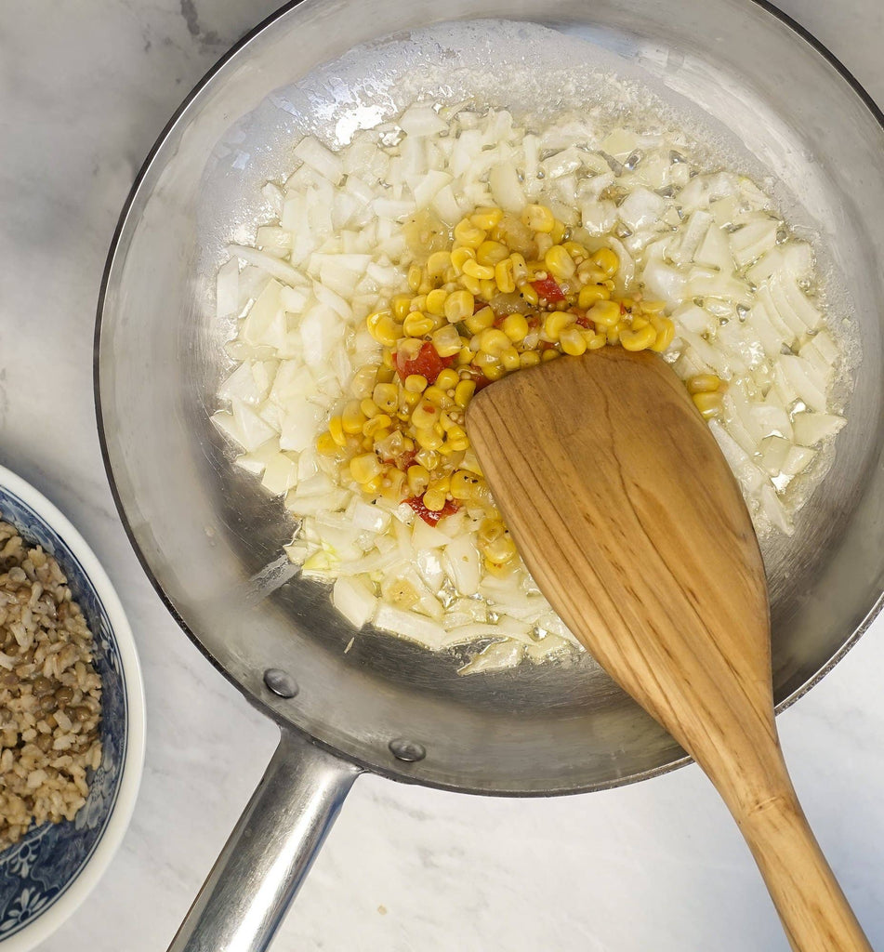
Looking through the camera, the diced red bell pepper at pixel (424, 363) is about 41 cm away.
